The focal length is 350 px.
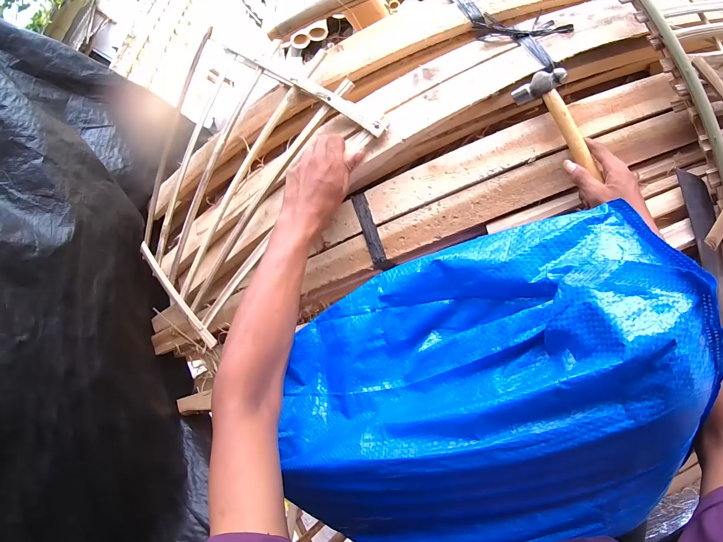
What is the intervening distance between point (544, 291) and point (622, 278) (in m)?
0.065

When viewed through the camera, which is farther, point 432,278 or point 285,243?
point 285,243

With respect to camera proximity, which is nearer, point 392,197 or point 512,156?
point 512,156

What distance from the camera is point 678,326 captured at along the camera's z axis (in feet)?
0.468

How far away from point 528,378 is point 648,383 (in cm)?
9.1

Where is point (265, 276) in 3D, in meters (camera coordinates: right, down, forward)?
(-0.104, 0.006, 0.359)

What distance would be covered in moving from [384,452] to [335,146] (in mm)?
352

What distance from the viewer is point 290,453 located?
34.5cm

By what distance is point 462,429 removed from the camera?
0.738 feet

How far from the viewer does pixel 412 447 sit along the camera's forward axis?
0.247m

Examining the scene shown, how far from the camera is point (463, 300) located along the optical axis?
0.299 meters

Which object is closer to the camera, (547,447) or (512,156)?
(547,447)

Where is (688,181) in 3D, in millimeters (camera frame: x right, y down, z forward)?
(379, -111, 258)

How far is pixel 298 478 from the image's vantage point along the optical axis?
1.071ft

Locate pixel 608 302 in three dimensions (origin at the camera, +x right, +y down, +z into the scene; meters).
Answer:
(0.153, 0.021, 0.175)

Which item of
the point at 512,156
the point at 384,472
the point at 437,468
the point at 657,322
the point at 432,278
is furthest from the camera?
the point at 512,156

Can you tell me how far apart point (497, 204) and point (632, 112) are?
8.86 inches

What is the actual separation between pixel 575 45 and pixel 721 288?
1.220ft

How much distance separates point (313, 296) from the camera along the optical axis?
54.1 centimetres

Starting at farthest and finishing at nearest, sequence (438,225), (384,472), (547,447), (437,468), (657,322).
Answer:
(438,225) → (384,472) → (437,468) → (547,447) → (657,322)

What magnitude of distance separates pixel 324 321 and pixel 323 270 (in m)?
0.131

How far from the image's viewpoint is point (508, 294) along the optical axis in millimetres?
258

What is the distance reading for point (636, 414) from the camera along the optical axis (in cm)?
15.9
